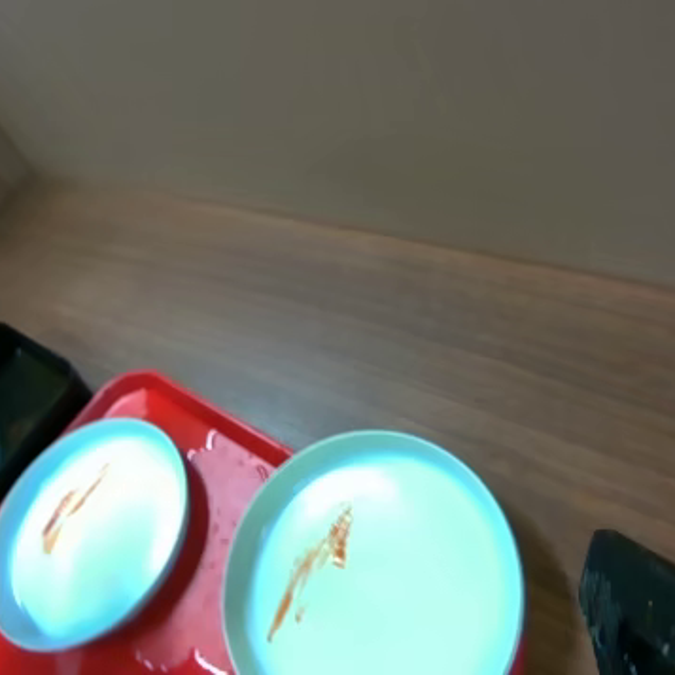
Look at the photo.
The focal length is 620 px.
1. Based on the image, should the gripper go right or left to line up with the plate at <375, 579>?
Right.
2. I need the plate at <375, 579> at the red tray at <173, 640>. Do I move it left or right in the picture?
Left.
